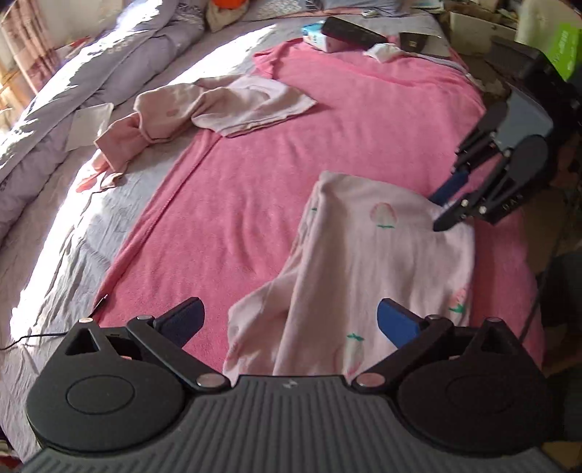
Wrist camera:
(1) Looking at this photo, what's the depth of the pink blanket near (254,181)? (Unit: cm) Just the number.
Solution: 33.9
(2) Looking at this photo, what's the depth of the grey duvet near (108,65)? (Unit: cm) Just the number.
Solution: 61.1
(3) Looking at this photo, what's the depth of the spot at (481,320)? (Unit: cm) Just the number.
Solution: 19.0
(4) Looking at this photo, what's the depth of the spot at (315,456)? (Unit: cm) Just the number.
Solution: 3.7
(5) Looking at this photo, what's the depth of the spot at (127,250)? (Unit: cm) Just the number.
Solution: 30.8
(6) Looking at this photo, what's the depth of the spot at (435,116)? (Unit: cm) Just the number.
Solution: 34.4
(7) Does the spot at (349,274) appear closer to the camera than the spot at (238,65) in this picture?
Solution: yes
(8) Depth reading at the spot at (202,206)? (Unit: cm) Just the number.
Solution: 33.4
